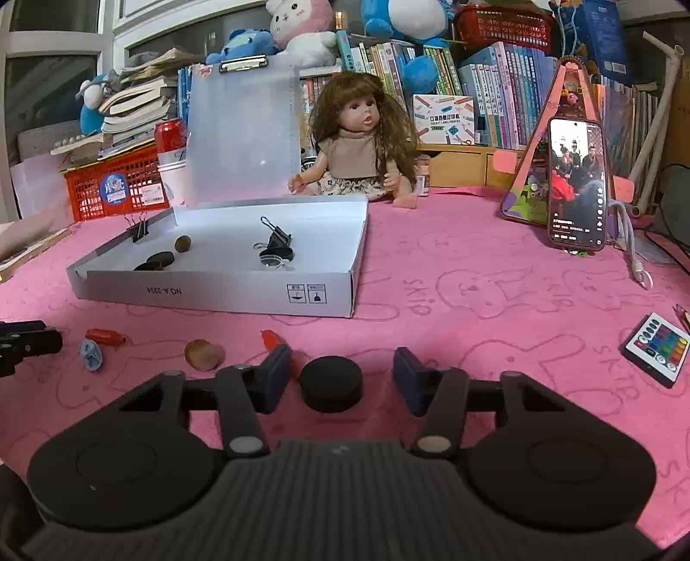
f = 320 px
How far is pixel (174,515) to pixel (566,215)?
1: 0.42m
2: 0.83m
1
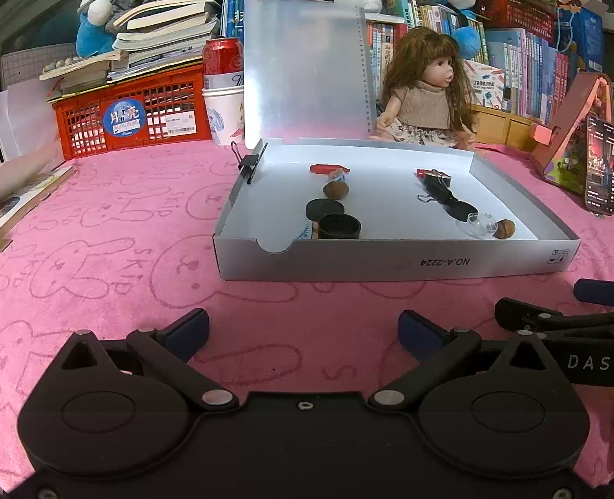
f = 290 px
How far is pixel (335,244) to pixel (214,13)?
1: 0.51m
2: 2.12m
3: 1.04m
1
